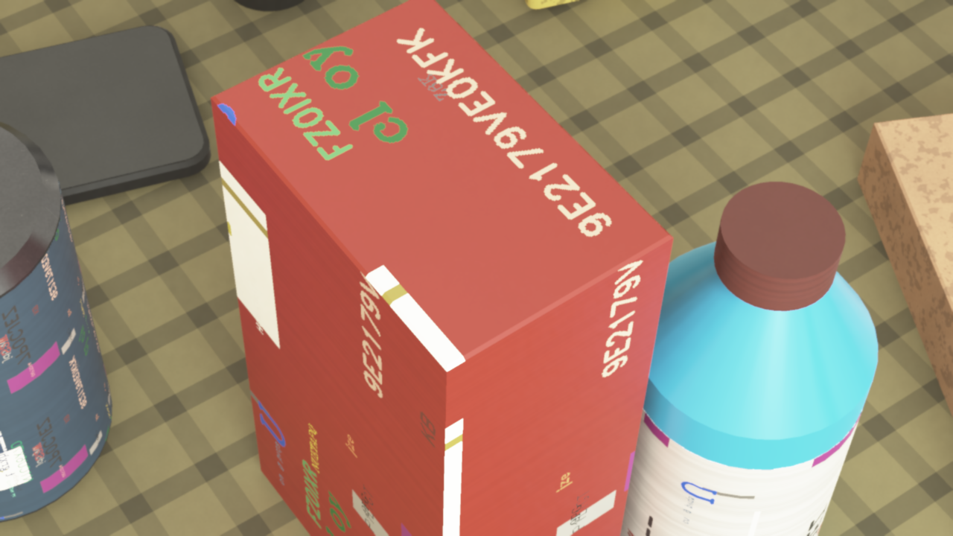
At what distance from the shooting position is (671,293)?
460 millimetres

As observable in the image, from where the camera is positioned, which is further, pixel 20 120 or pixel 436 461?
pixel 20 120

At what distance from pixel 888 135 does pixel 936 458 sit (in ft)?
0.368

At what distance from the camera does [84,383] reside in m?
0.526

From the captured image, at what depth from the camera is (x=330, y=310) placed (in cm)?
42.3

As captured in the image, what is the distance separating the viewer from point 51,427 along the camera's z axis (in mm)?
518

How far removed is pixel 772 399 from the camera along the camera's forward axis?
1.461ft

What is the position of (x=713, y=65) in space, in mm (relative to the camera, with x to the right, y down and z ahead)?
(88, -75, 667)

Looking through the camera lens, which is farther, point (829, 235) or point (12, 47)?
point (12, 47)

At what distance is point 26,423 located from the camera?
0.508 metres

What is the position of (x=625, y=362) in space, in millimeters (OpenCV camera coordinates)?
(35, 22, 430)

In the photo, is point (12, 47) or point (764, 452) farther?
point (12, 47)

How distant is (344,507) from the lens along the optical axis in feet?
1.625

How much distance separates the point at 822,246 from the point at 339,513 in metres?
0.159

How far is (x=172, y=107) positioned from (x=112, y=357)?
0.102m

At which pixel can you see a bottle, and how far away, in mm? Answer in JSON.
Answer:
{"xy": [753, 376], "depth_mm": 444}

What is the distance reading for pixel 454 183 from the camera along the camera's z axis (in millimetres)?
407

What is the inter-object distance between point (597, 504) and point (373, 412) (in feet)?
0.261
